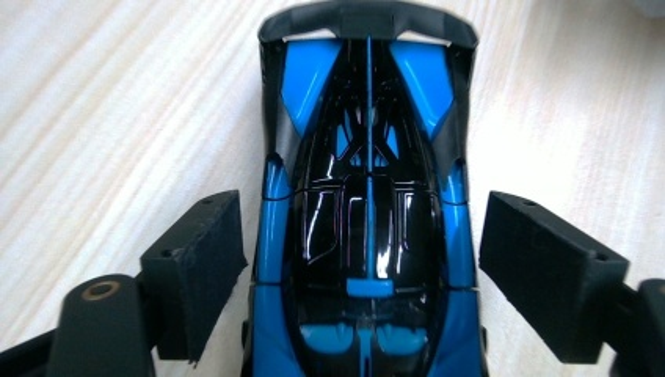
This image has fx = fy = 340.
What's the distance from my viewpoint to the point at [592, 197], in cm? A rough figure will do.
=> About 13 centimeters
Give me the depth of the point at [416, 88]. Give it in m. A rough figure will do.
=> About 0.09 meters
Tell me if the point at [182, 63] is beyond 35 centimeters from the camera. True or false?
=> False
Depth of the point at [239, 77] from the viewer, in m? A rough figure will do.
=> About 0.14 meters
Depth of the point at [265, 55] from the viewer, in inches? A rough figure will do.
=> About 4 inches
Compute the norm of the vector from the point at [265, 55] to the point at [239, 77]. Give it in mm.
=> About 50 millimeters
